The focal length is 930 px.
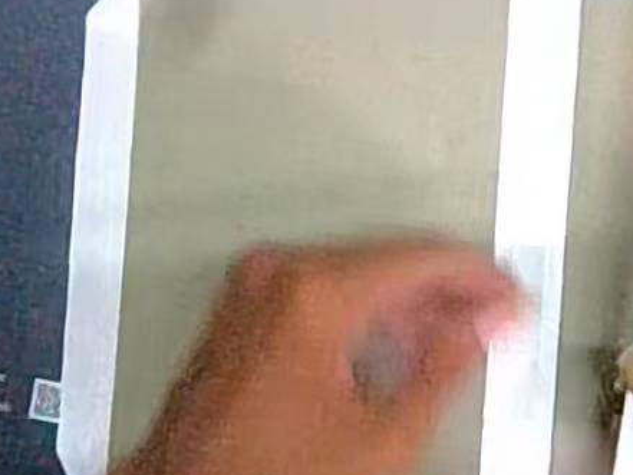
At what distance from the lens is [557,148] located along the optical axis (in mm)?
357

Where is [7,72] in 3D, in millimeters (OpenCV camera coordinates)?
(-126, -67, 386)

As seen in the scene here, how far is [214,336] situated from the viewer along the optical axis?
295mm

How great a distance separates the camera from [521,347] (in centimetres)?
35.7

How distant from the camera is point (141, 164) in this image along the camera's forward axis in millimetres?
370

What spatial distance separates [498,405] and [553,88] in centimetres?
12.5

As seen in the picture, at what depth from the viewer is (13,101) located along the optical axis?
387 millimetres

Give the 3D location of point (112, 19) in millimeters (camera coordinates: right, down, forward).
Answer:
(-80, -86, 372)

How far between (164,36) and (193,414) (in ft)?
0.51

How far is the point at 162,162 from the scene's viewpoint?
36.9 centimetres

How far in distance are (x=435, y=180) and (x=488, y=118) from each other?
3.2cm

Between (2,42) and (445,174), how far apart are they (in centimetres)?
18.9

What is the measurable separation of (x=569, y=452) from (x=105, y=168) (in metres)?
0.21

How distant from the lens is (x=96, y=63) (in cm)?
37.3

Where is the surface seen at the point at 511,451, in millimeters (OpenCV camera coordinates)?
(76, 83, 357)

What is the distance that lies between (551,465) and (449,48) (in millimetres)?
166

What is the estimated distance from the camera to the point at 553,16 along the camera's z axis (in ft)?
1.17

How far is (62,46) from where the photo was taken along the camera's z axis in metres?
0.39
